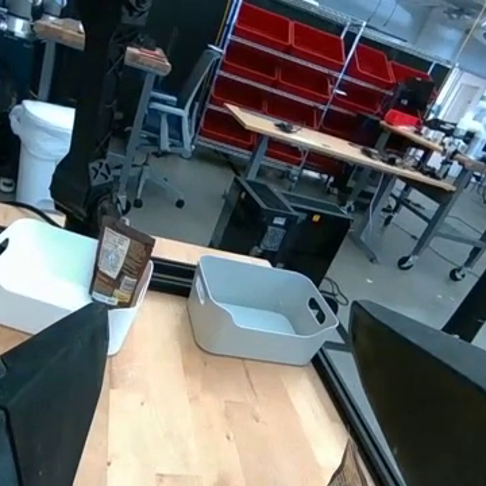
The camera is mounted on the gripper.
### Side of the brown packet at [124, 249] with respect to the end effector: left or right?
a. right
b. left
b. left

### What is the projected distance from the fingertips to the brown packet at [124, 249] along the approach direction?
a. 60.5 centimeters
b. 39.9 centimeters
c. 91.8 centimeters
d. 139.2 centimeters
b. 39.9 centimeters

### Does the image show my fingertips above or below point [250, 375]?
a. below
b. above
b. above

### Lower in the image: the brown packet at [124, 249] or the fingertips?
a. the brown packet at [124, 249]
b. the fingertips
b. the fingertips

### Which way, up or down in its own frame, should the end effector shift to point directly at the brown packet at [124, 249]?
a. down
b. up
a. down

